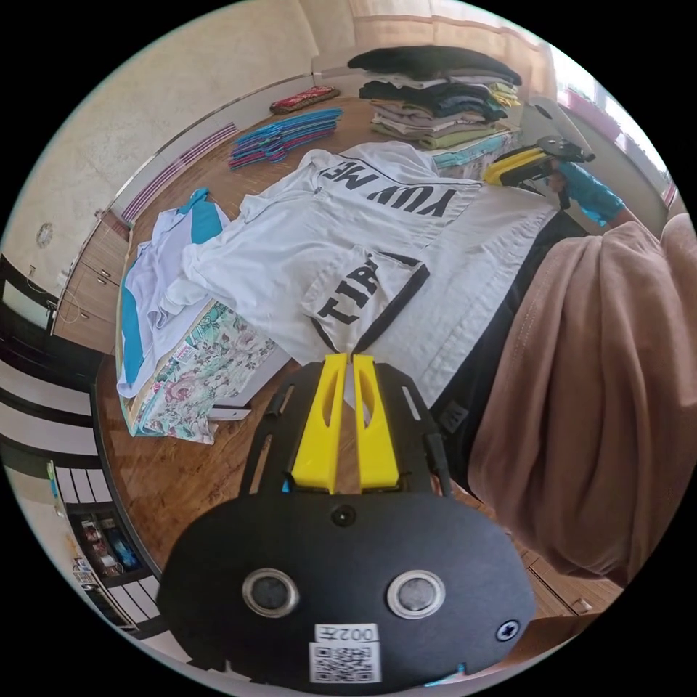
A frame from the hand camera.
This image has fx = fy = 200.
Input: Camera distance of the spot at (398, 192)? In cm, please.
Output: Maybe 30.1 cm.
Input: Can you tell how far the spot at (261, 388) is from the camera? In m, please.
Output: I'd say 0.823 m.
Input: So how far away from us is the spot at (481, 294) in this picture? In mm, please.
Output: Looks like 154 mm.
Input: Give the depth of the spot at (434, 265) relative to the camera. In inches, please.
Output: That's 7.5 in.
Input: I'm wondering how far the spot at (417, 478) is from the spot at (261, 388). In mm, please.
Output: About 873 mm, straight-line.
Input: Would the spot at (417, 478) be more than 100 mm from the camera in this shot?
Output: no
